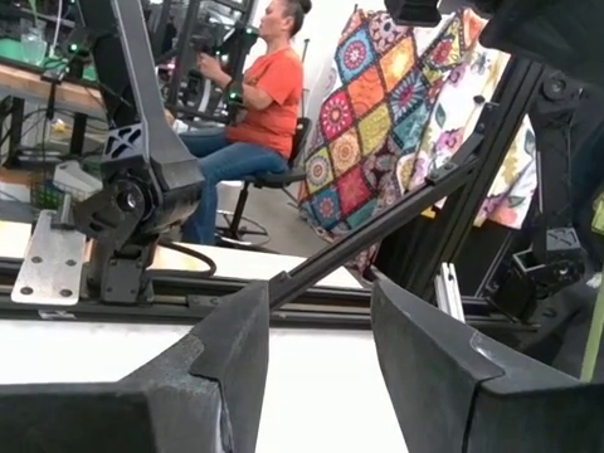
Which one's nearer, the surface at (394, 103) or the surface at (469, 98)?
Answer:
The surface at (469, 98).
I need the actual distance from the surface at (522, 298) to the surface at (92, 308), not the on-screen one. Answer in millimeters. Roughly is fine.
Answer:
About 607 millimeters.
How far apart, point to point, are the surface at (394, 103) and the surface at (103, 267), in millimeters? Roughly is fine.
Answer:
About 2678 millimeters.
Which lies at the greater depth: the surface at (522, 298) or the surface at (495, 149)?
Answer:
The surface at (522, 298).
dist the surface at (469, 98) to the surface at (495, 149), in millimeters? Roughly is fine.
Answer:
About 2117 millimeters.
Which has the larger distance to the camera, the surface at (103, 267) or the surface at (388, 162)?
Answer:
The surface at (388, 162).
